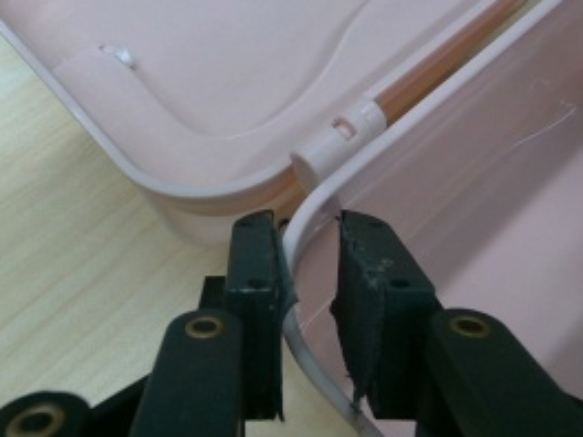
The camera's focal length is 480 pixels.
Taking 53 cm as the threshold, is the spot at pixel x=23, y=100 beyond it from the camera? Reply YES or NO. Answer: NO
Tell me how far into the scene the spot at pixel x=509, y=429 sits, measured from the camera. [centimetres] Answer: 5.1 cm
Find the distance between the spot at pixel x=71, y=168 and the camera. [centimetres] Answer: 24.1 cm
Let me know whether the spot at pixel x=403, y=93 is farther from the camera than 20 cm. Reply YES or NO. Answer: NO
